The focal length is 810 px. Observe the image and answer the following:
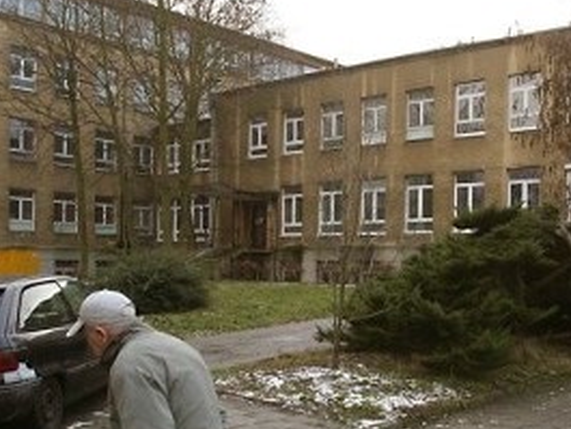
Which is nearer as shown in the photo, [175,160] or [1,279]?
[1,279]

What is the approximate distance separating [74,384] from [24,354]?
1.08 meters

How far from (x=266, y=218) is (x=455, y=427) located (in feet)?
98.3

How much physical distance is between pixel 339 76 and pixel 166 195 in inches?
416

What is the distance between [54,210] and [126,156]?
1224 centimetres

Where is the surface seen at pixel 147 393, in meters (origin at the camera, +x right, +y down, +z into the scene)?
(-0.51, 0.67, 3.03)

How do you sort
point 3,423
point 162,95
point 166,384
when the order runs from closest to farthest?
point 166,384
point 3,423
point 162,95

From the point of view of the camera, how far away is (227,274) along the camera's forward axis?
36.8m

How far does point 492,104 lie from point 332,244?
7966 millimetres

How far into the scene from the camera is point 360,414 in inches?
319

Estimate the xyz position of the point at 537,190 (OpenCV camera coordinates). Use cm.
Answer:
(897, -85, 2823)

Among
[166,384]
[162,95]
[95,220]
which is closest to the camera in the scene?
[166,384]

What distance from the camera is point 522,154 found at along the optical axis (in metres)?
28.9

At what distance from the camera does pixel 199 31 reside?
27888mm

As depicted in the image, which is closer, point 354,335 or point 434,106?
point 354,335

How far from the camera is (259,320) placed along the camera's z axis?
17.2m

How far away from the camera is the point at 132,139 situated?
4182 centimetres

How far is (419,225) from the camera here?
31.7 metres

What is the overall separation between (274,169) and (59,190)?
10641 mm

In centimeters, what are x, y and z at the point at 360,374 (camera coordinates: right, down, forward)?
(92, 195, 972)

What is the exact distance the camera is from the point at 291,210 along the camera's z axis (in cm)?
3640

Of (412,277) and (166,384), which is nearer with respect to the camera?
(166,384)

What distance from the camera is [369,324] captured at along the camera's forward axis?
34.3ft
